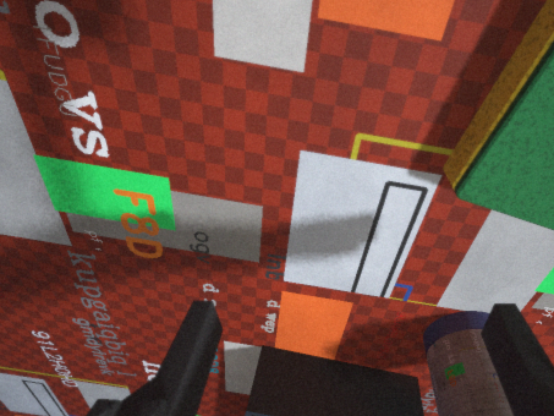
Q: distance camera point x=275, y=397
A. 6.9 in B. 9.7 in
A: B. 9.7 in
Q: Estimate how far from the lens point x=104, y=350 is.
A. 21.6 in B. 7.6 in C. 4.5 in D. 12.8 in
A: D. 12.8 in
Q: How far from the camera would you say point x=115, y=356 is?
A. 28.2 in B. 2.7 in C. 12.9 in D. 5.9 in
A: C. 12.9 in
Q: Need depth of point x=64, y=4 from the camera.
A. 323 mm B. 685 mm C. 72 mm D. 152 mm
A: D. 152 mm
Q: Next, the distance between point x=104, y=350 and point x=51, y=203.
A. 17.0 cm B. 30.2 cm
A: A. 17.0 cm
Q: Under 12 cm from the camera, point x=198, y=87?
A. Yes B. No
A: B. No
